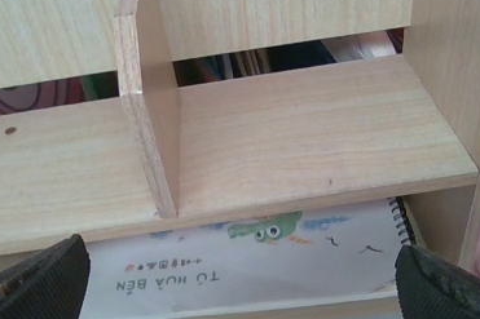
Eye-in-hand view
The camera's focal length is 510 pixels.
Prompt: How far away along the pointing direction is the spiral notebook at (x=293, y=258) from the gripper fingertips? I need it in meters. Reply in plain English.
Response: The fingertips would draw level with the spiral notebook at (x=293, y=258) after a forward move of 0.140 meters.

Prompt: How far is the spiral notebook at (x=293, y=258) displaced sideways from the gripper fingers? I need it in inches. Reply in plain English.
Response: Lining my fingers up with the spiral notebook at (x=293, y=258) takes a sideways move of 1.5 inches to the right.

